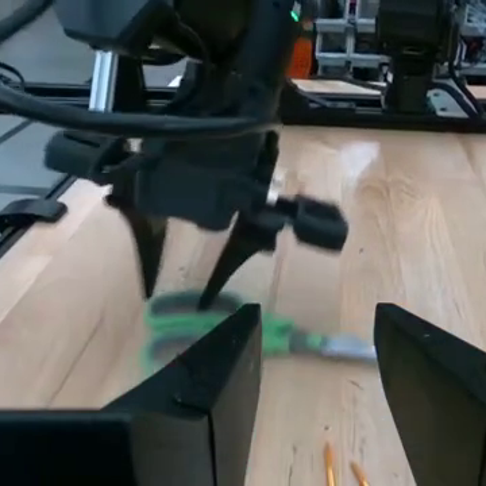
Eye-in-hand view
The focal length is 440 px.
**Question:** how much to move the arm left or right and up or down so it lines up with the scissors at 178,323
[m]
**Answer:** 0.08 meters to the left and 0.10 meters down

**Question:** tcp to the scissors at 178,323 along the approach axis, how far
[m]
**Answer:** 0.17 meters

